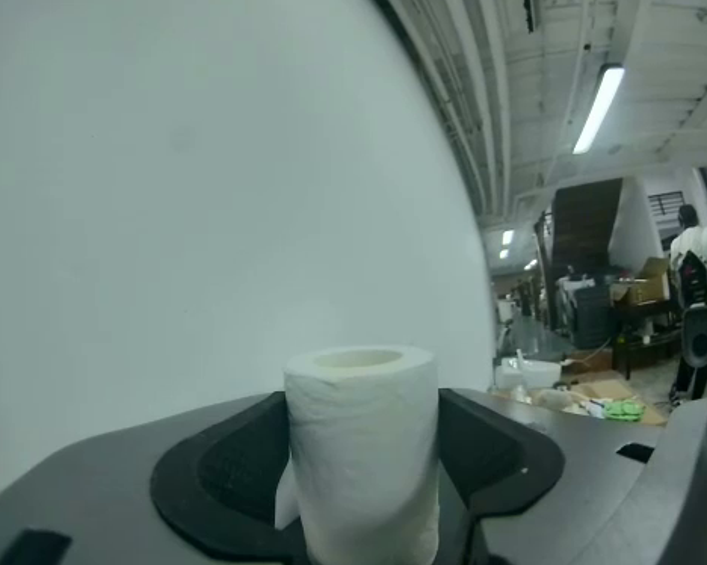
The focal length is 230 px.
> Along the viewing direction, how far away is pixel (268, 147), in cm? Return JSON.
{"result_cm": 12}
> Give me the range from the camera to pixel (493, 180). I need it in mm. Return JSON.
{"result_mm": 2284}
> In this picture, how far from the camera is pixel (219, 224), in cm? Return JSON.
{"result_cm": 9}
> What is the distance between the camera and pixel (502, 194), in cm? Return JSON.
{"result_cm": 263}
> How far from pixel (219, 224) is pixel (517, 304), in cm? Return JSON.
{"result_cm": 642}
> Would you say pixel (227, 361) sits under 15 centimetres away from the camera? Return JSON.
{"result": true}
